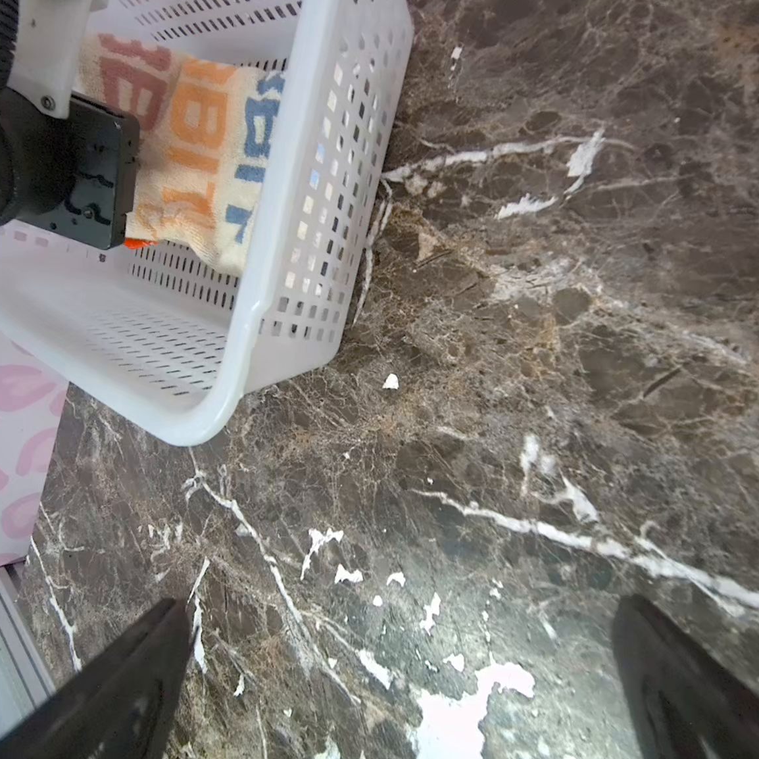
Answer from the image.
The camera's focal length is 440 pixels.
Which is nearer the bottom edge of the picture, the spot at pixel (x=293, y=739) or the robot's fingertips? the spot at pixel (x=293, y=739)
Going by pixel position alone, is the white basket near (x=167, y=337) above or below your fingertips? above
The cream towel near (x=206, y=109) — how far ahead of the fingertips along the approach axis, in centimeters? about 26.8 cm
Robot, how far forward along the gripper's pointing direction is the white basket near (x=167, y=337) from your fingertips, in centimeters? about 20.2 cm
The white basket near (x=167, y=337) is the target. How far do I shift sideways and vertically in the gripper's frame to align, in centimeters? left 14.5 cm and down 2.3 cm
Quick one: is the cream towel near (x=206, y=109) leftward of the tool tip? yep
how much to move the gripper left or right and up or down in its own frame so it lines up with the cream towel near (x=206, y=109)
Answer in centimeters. left 12.2 cm and up 9.9 cm
